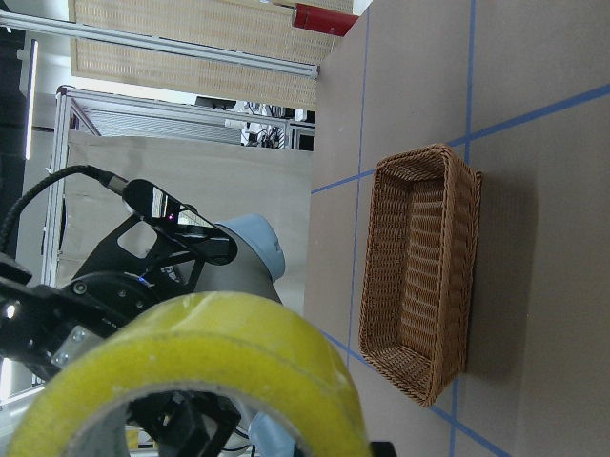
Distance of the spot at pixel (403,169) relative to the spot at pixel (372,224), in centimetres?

Best guess: 11.3 cm.

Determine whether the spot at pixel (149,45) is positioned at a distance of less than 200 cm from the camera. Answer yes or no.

yes

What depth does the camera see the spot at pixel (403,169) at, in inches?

Roughly 28.0 in.

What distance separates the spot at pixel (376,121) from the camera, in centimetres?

The depth is 93.8 cm.

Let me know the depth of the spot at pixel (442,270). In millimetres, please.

Estimated at 551 mm.

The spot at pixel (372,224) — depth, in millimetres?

The spot at pixel (372,224) sits about 768 mm away.

